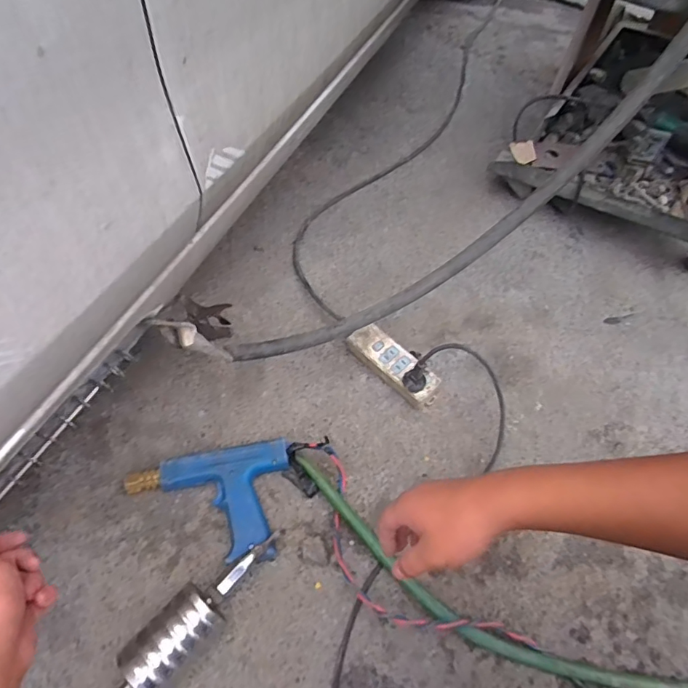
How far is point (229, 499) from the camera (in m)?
0.625
